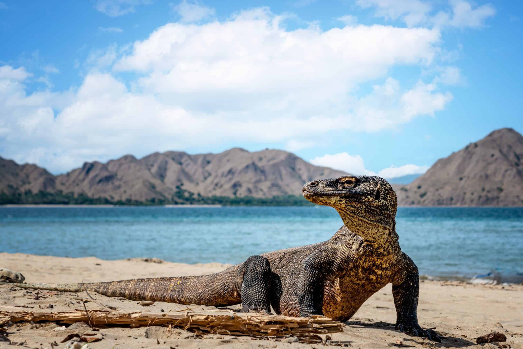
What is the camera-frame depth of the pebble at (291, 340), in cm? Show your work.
Edge pixels: (281, 341), (299, 339)
Actual size parallel to the image plane ≈ 15.7 cm
Apparent size = √((299 - 281)² + (341 - 339)²) = 18 px
Focal length ≈ 410 px
Depth = focal length · actual size / apparent size = 410 · 15.7 / 18 = 357.6 cm
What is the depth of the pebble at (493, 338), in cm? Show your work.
Edge pixels: (476, 339), (505, 336)
Actual size parallel to the image plane ≈ 35.4 cm
Apparent size = √((505 - 476)² + (339 - 336)²) = 29 px
Depth = focal length · actual size / apparent size = 410 · 35.4 / 29 = 500.5 cm
